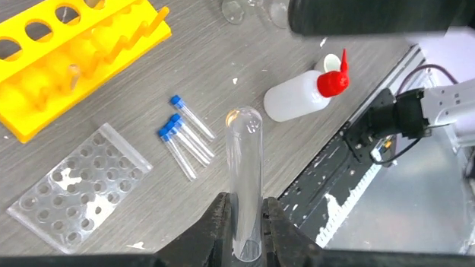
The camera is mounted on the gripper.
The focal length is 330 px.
fingertip approach offset of the lid seen at (334, 81) ... 280 millimetres
left/right shift for the white squeeze bottle seen at (302, 94) ... Right: 79 millimetres
the white squeeze bottle seen at (302, 94) forward distance from tips along the tool axis ... 293 millimetres
